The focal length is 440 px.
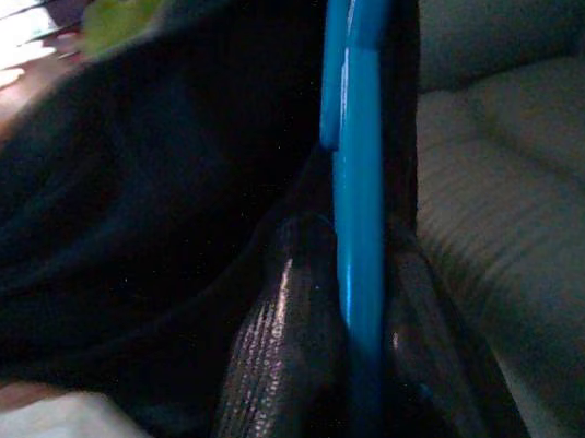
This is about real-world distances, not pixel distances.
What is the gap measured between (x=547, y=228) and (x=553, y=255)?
0.038 meters

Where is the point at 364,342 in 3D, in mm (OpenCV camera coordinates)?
(11, 18, 64)

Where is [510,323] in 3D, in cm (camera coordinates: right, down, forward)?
(22.9, 11.0, 45.4)

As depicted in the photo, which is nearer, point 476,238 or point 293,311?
point 293,311

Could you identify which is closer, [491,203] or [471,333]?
[471,333]

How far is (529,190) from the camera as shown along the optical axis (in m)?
0.533

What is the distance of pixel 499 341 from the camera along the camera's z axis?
473mm

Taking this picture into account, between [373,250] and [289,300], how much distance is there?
0.049 feet

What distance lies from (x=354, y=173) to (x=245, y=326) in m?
0.030

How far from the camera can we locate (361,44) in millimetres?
76

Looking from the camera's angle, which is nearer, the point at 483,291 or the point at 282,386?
the point at 282,386

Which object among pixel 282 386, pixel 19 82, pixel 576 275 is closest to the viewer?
pixel 282 386

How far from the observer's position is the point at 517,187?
1.782 ft

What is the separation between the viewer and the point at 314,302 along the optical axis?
0.215ft

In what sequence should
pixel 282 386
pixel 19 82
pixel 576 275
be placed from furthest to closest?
pixel 19 82, pixel 576 275, pixel 282 386

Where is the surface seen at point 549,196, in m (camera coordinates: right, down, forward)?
(0.312, -0.028, 0.517)

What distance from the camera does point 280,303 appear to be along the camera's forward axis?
6.5 cm

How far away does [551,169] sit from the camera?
0.572 meters

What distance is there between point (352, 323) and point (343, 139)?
3.1 cm

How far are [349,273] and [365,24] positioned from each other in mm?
44

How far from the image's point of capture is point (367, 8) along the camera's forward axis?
0.074 m

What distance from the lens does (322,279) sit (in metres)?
0.070
